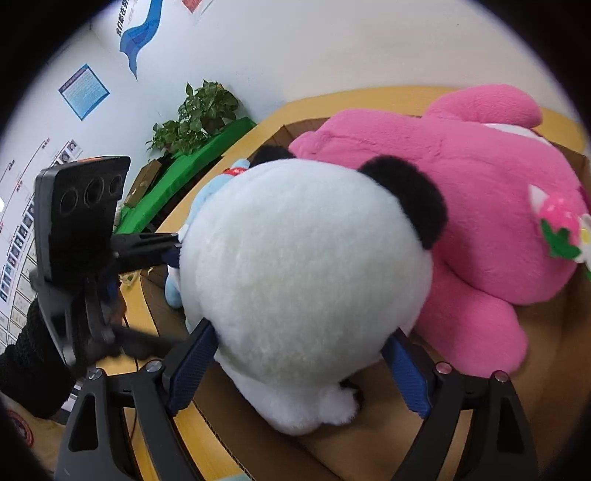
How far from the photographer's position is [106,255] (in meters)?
0.153

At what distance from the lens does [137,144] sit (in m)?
1.680

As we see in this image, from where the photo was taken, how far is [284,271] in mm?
97

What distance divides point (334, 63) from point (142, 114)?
2.125 m

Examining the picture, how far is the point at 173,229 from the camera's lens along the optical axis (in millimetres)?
523

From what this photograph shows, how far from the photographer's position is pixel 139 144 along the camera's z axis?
5.553 ft

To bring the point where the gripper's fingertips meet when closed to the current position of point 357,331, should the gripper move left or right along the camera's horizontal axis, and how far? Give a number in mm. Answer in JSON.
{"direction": "right", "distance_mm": 27}

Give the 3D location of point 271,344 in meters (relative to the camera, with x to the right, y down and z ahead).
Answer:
(-0.012, 0.041, 0.099)

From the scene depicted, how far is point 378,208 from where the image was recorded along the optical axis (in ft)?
0.324

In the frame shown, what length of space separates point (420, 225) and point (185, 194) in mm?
1194

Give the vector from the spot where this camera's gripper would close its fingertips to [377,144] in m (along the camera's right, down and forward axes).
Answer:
(0.059, -0.120, 0.019)

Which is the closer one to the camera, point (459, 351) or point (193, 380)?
point (193, 380)

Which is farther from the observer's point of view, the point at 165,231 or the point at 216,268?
the point at 165,231

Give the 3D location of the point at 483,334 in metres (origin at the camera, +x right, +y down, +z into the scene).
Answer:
(0.117, 0.049, 0.101)

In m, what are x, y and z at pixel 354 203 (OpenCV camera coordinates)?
(0.026, -0.024, 0.099)

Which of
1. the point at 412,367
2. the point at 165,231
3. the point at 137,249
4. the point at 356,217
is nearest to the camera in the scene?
the point at 412,367

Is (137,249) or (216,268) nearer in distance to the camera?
(216,268)

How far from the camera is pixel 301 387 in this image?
0.111m

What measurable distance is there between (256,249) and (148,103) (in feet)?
8.483

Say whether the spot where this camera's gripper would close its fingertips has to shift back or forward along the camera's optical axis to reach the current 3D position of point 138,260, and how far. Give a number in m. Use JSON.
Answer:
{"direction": "forward", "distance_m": 0.042}

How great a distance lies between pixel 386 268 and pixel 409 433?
13.2 cm

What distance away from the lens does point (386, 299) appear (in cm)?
9.9

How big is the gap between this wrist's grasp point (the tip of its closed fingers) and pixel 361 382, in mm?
87

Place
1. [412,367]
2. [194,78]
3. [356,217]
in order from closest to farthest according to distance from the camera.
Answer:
1. [412,367]
2. [356,217]
3. [194,78]

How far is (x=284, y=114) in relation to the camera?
708mm

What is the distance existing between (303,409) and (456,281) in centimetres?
13.3

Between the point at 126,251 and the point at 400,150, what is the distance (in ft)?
0.790
